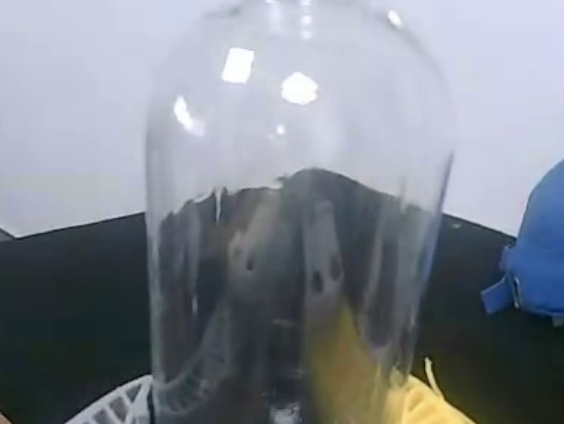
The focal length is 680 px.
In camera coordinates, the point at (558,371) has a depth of 43 centimeters.
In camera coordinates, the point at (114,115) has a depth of 111 centimeters.
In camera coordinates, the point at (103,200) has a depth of 118 centimeters.
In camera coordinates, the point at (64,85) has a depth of 118 centimeters.
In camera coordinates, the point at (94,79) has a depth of 112 centimeters.
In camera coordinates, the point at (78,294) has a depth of 45 centimeters.
